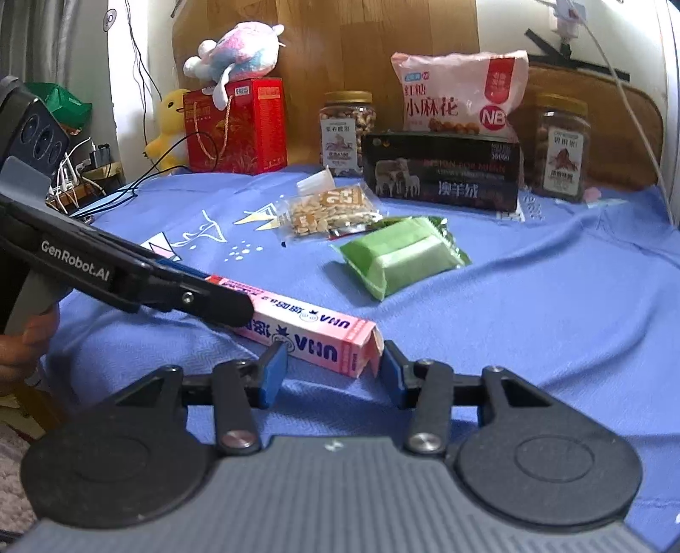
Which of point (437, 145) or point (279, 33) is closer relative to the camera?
point (437, 145)

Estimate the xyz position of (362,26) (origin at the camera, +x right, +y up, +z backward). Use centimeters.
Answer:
(5.7, 47.5, -46.6)

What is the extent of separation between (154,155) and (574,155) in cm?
85.1

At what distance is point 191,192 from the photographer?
0.495 m

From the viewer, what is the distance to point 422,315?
0.187 metres

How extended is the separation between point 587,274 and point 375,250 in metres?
0.187

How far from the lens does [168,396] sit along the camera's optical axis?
0.228 feet

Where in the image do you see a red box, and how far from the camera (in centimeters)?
[236, 126], 54.3 centimeters

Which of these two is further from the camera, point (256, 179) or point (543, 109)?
point (256, 179)

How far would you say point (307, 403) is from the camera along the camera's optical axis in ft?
0.420

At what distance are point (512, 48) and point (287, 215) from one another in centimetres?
49.9

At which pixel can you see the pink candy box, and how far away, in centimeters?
(315, 336), 13.6 centimeters

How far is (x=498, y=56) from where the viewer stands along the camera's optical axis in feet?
1.195

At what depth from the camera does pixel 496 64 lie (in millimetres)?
371

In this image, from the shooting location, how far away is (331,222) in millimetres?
297

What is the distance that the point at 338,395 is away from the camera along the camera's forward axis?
12.7cm

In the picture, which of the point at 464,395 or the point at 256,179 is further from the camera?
the point at 256,179

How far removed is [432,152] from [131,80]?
2.927 feet

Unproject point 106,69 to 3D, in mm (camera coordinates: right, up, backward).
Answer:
(-653, 588, -582)
